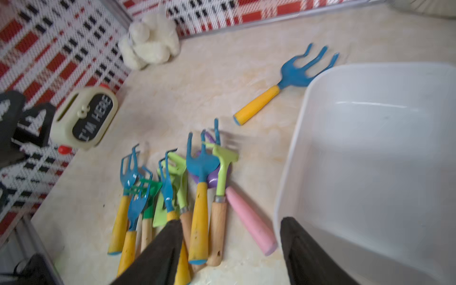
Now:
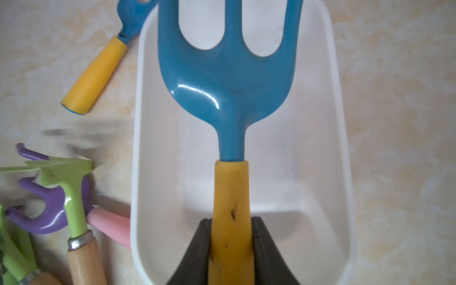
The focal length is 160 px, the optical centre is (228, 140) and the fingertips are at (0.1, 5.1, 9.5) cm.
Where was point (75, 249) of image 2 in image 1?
[217, 202]
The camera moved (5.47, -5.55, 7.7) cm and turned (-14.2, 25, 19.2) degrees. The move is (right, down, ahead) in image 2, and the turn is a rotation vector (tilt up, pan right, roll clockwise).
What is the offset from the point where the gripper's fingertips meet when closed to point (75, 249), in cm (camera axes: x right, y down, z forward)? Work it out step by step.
Same point in image 1: (217, 202)
Lens distortion: small
Without the rotation = (217, 202) rotated by (14.2, -25, -19.2) degrees = (161, 176)
Parallax in x = 161 − 75 = 86 px
Pixels from centre = 161 − 228 = -67 px
Depth = (focal length × move right − pixels from centre × move ahead) / parallax = (160 × 5.47 − (-67) × 7.7) / 86 = (875.2 − (-515.9)) / 86 = 1391.1 / 86 = 16.2 cm
Right of the camera ≈ -15.6 cm
Down from the camera ≈ 10.3 cm
Offset = (right, down, depth) − fingertips = (-15.6, 10.3, 16.2) − (0.1, 5.1, 9.5) = (-15.7, 5.2, 6.7) cm
Between the fingers? no
